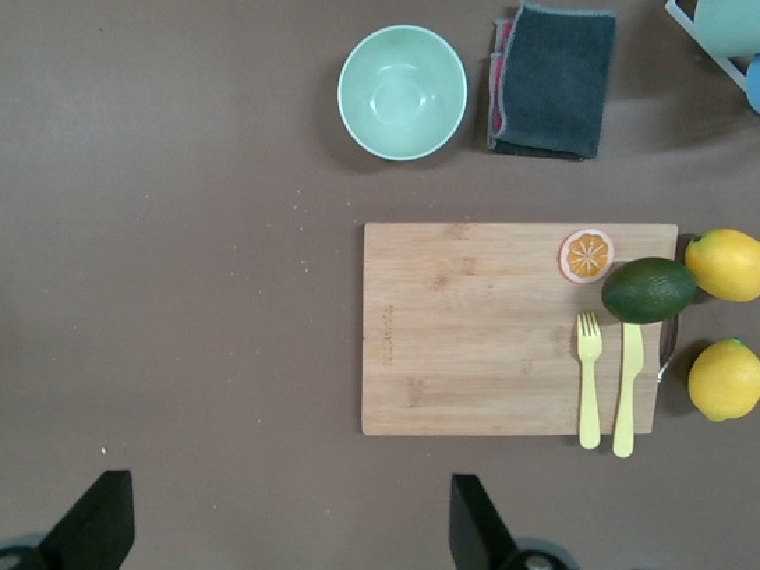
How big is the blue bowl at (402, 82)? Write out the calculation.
True span: about 11.9 cm
Edge pixels: (402, 25), (402, 159)
Span in pixels = 159 - 25 = 134 px
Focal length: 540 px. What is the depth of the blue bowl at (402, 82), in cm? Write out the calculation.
Depth = focal length * true span / span in pixels = 540 * 11.9 / 134 = 48.0 cm
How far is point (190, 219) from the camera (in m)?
0.576
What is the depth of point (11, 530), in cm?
65.4
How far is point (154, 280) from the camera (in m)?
0.589
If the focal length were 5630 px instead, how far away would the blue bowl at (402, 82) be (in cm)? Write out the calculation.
Depth = focal length * true span / span in pixels = 5630 * 11.9 / 134 = 500.0 cm
